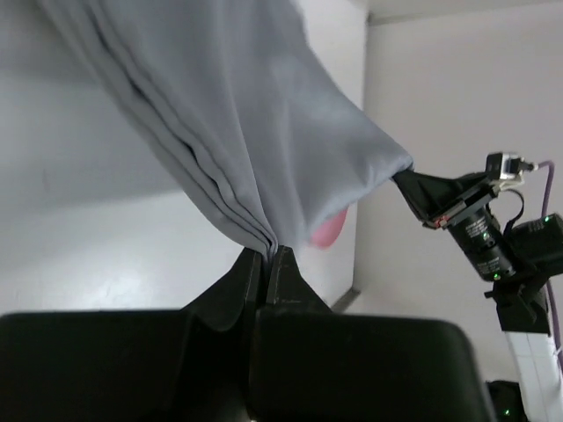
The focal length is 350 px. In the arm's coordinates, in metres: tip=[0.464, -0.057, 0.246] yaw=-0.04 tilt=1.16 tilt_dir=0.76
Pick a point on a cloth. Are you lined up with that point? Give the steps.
Cloth: pixel (220, 81)
Going straight down, the gripper lands at: (27, 207)
Gap right in the image ≈ 0.045 m
Gap up in the image ≈ 0.086 m
Image right, in the arm's axes = (cos(yaw), sin(yaw)) = (cos(-0.04), sin(-0.04)) = (0.999, -0.040)
Image up, in the arm's axes = (-sin(yaw), cos(yaw)) = (0.040, 0.999)
Move = gap right · image right + gap up · image up = 0.045 · (0.999, -0.040) + 0.086 · (0.040, 0.999) = (0.048, 0.084) m
New position = tip + move = (0.464, -0.057) + (0.048, 0.084) = (0.512, 0.027) m
Distance to move = √(0.048² + 0.084²) = 0.097 m
Lined up (within 0.02 m)? 0.097 ≥ 0.02, so no
